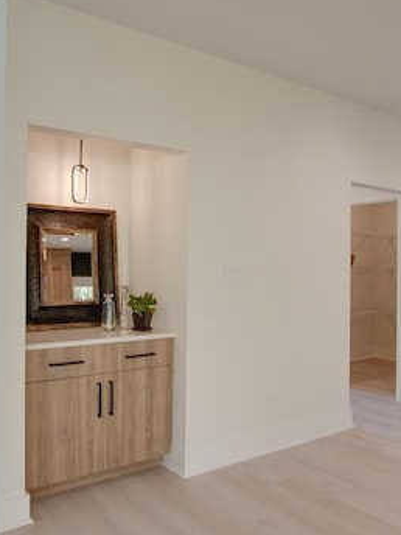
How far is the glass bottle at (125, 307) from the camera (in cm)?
337.5
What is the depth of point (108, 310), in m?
3.291
